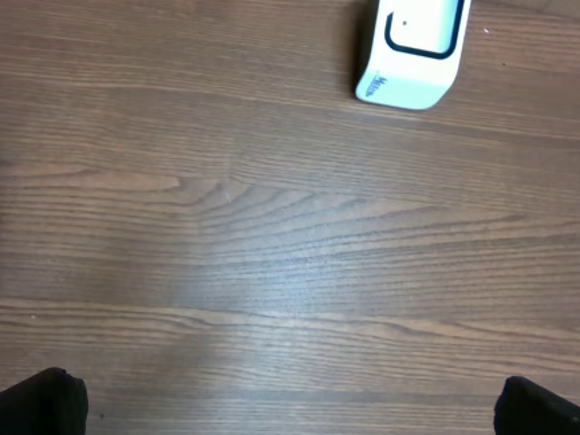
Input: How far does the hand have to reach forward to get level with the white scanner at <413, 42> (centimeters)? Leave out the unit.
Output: 37.8
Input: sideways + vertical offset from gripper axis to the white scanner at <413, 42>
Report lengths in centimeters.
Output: right 11.9, up 6.3
